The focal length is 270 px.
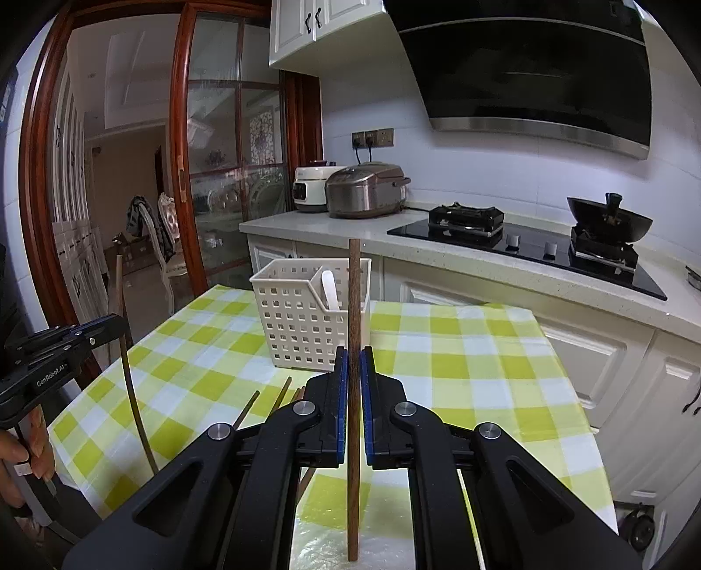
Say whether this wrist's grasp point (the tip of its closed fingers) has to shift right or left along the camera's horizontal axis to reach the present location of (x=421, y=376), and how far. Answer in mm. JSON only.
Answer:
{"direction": "right", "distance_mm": 98}

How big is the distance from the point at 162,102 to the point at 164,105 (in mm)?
84

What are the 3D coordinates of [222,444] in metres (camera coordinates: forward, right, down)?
(0.057, -0.034, 0.041)

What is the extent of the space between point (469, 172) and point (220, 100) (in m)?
1.265

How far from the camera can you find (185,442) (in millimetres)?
251

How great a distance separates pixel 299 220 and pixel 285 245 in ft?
0.490

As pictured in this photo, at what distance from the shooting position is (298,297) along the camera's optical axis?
332mm

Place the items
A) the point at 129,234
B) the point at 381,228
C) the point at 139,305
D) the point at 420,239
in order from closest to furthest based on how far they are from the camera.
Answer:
the point at 420,239
the point at 381,228
the point at 139,305
the point at 129,234

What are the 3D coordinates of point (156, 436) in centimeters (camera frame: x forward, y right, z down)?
(24.8, -25.9, 19.4)

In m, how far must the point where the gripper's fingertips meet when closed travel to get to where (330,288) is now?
0.257

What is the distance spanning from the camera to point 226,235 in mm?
1301

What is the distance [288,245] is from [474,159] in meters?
0.839

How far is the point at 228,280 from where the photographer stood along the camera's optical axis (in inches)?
54.15

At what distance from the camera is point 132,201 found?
162.6cm

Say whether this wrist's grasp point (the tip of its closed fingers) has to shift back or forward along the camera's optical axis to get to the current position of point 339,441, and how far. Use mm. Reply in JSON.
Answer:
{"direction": "back", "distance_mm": 64}

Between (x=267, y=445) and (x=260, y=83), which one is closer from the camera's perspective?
(x=267, y=445)

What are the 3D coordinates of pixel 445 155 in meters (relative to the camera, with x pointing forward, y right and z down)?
(1.029, 0.406, -0.587)

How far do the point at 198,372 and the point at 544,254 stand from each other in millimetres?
767

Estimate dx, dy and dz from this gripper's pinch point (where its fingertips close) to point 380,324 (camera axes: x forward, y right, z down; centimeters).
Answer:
(37.0, 5.0, 2.8)

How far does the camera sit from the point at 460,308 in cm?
53.4

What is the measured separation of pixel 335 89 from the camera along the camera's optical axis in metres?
1.232

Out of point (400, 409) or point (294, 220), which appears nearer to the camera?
point (400, 409)

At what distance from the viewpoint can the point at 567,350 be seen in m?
0.455

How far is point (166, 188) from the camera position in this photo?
13.264 ft

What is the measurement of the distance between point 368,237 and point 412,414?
680 millimetres

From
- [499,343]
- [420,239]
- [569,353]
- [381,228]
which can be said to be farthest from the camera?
[381,228]

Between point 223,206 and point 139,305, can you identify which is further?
point 139,305
